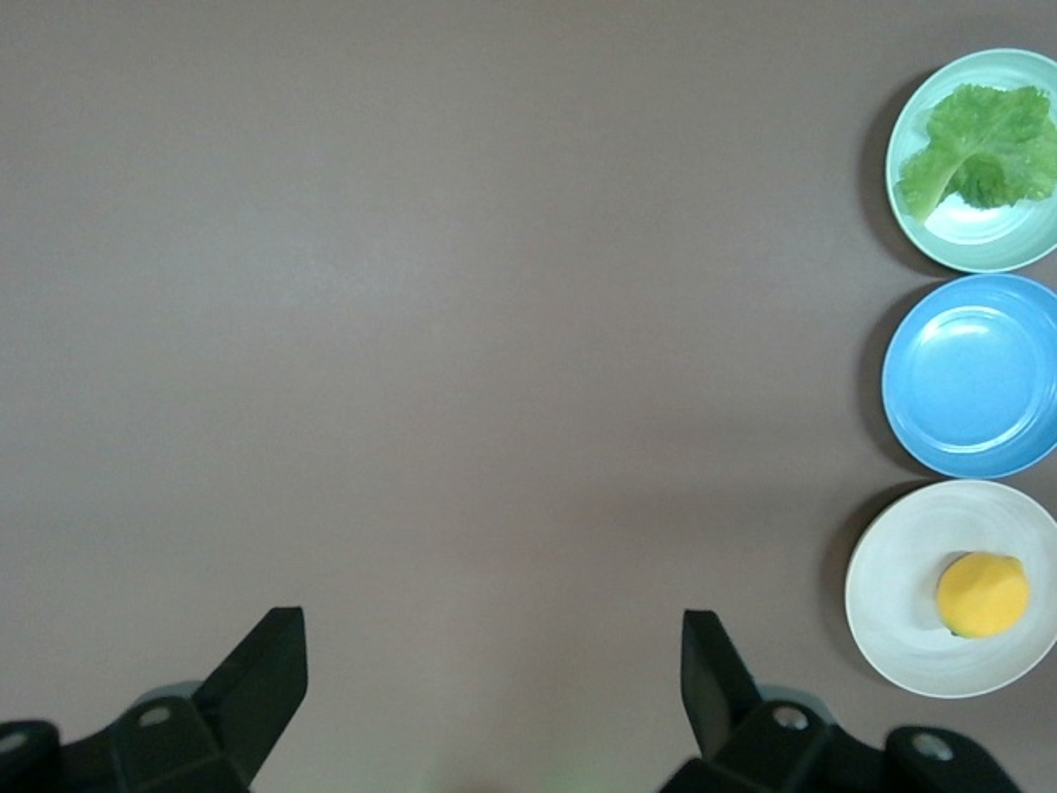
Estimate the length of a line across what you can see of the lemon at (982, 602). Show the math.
Real size ≈ 8.1 cm
Edge pixels: (982, 552), (982, 638)
Apparent size = 638 - 552 = 86 px
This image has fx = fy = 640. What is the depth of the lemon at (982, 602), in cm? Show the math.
Distance from the camera = focal length * real size / apparent size = 640 * 8.1 / 86 = 60.3 cm
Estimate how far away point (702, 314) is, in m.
0.623
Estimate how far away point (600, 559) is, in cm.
65.1
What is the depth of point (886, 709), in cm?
67.4
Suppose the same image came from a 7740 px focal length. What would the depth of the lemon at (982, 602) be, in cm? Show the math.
Distance from the camera = focal length * real size / apparent size = 7740 * 8.1 / 86 = 729.0 cm
